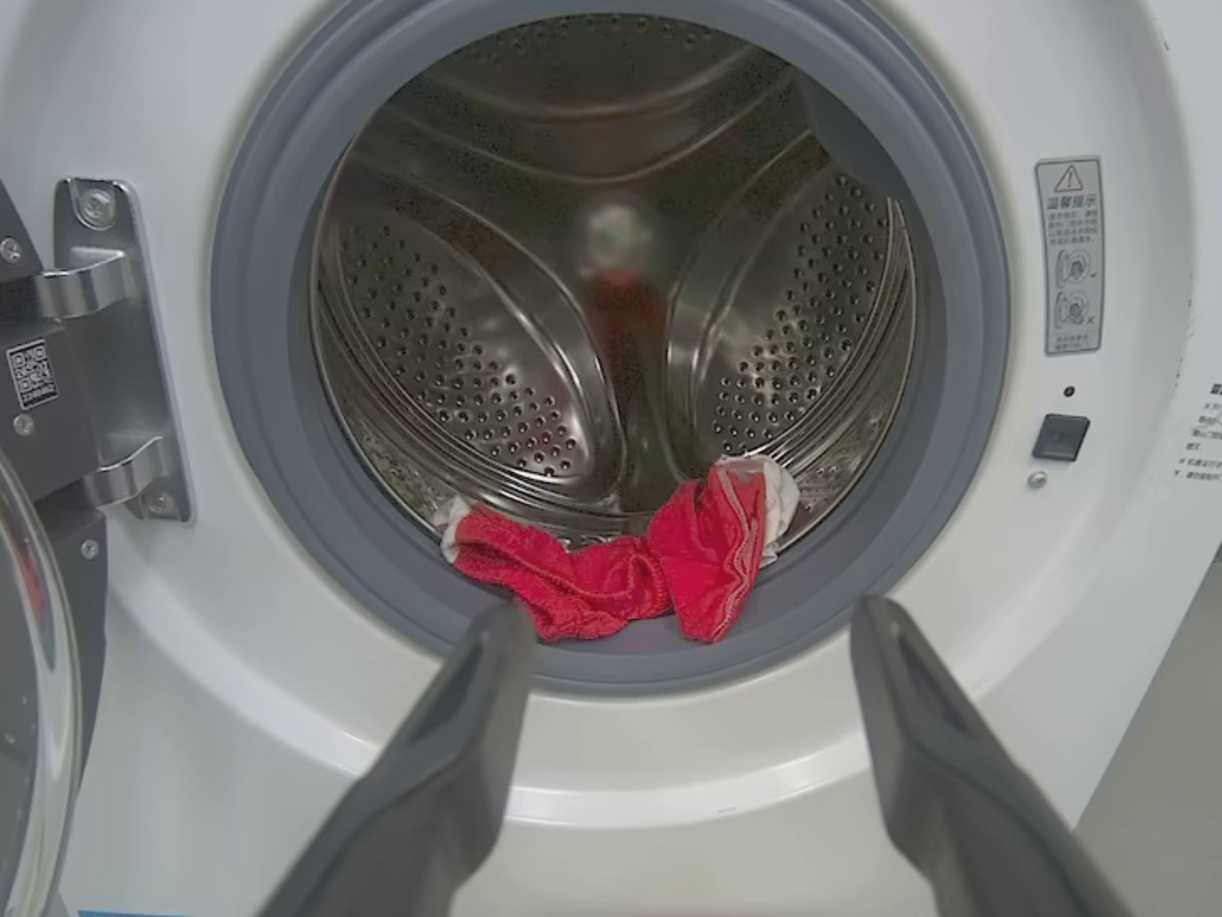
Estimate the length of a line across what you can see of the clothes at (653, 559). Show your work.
Real size ≈ 16.0 cm
Endpoints: (488, 584), (775, 542)
Size in pixels = √((775 − 488)² + (584 − 542)²) = 290 px
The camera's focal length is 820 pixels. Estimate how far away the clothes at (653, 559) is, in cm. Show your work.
Depth = focal length × real size ÷ size in pixels = 820 × 16.0 ÷ 290 = 45.2 cm
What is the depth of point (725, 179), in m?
0.627
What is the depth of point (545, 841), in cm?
43.9
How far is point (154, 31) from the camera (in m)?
0.265
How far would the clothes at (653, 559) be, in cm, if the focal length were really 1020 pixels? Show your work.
Depth = focal length × real size ÷ size in pixels = 1020 × 16.0 ÷ 290 = 56.3 cm
